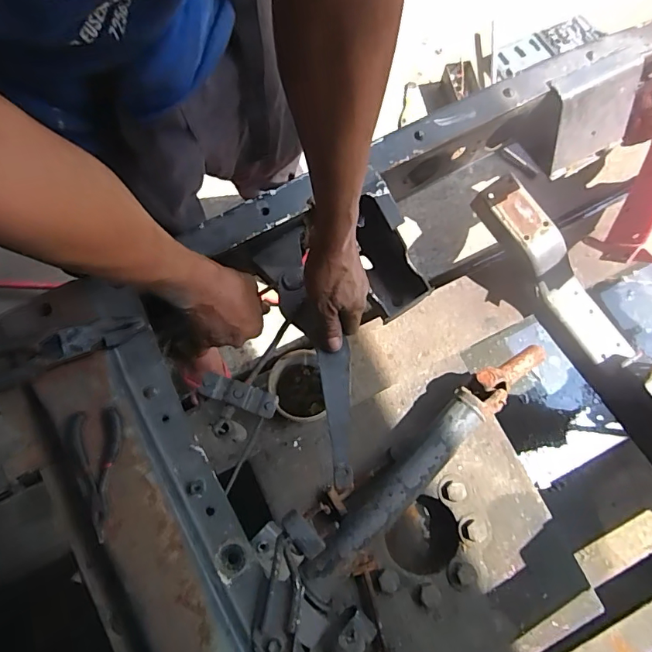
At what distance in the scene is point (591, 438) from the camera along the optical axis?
1206 mm

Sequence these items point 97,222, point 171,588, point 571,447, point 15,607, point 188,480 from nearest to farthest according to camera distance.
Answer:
point 97,222 < point 171,588 < point 188,480 < point 15,607 < point 571,447

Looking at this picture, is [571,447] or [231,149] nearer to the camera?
[231,149]

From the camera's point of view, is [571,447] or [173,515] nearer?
[173,515]

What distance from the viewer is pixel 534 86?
0.613 metres

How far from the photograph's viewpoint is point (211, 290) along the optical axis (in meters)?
0.470

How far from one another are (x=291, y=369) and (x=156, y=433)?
388mm

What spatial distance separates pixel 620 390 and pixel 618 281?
597 millimetres

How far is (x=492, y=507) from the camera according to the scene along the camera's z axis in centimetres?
84.7

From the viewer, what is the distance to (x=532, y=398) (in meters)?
1.255

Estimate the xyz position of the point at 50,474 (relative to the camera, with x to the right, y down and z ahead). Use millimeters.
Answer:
(-277, 149, 468)

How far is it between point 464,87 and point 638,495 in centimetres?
117.1

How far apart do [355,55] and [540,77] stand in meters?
0.438

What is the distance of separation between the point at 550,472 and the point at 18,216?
4.130ft

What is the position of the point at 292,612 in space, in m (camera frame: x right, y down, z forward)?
(-0.031, 0.267, 0.433)

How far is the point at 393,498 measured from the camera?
76.7 centimetres

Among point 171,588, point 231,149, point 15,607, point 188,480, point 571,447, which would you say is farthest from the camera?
point 571,447

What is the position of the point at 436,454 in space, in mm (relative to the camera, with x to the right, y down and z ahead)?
(185, 216, 781)

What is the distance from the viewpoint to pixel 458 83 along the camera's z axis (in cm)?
128.4

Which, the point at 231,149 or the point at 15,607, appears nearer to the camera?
the point at 231,149

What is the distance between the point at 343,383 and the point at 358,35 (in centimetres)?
32.4

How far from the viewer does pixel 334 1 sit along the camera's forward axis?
0.280 metres

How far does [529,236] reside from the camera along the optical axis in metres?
0.823
